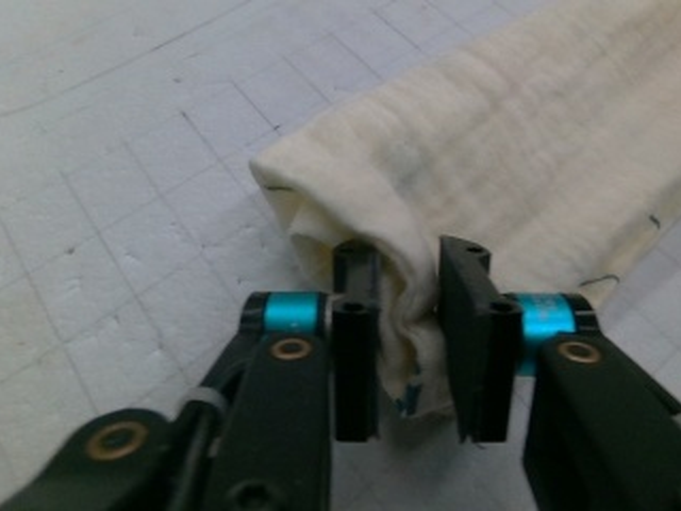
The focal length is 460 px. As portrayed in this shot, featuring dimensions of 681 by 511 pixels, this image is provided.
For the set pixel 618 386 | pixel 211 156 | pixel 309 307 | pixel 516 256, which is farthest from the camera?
pixel 211 156

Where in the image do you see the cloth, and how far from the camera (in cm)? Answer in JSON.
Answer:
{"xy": [550, 128], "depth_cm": 12.9}

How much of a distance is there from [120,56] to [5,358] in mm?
104

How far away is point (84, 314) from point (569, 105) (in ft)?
0.478

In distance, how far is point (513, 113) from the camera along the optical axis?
5.09 inches

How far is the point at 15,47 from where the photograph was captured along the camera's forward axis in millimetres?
164

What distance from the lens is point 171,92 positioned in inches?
6.00

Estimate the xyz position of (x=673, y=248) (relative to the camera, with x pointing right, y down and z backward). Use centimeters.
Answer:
(9.1, -0.2, -12.1)

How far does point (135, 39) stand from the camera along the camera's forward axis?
0.164 metres

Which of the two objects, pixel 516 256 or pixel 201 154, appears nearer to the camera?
pixel 516 256

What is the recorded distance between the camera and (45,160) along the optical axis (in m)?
0.142

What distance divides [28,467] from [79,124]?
0.324 feet

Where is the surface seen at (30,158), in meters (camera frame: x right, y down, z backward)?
(-0.093, -0.029, -0.142)

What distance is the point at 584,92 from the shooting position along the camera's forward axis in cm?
13.5

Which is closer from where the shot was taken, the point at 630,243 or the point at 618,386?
the point at 618,386

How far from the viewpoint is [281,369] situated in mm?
64

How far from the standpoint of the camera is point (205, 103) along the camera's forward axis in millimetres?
150

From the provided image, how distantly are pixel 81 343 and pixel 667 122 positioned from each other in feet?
0.557
